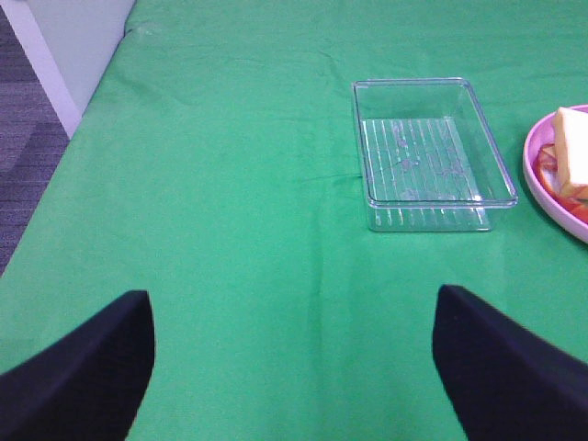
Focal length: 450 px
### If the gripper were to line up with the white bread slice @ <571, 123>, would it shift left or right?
Going by the photo, right.

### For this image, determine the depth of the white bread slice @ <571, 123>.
17.9 inches from the camera.

